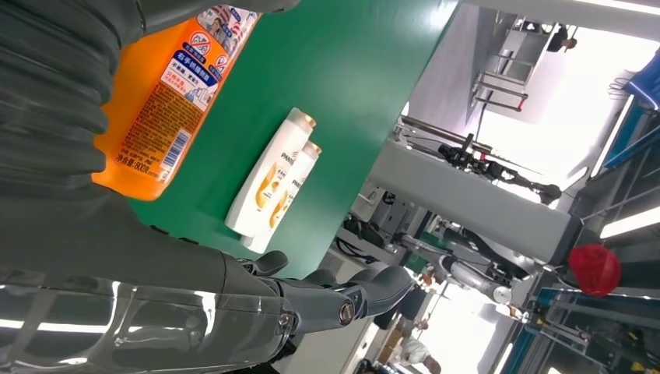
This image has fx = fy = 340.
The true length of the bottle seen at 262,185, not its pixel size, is 19 cm.
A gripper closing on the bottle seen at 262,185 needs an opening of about 5 cm.
